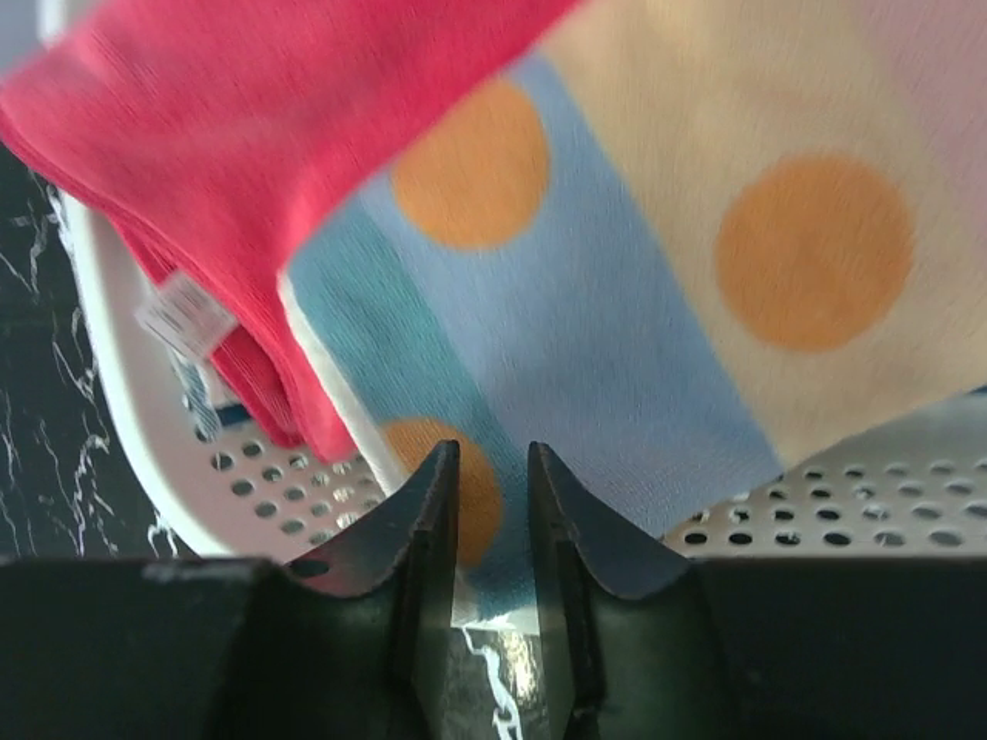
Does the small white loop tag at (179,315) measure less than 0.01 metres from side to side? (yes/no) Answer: No.
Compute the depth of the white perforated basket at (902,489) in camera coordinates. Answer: 0.165 metres.
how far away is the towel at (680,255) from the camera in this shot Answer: 0.156 metres.
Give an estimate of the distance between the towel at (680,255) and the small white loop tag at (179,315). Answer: 0.158 metres.
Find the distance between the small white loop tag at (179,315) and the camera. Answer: 0.197 metres.
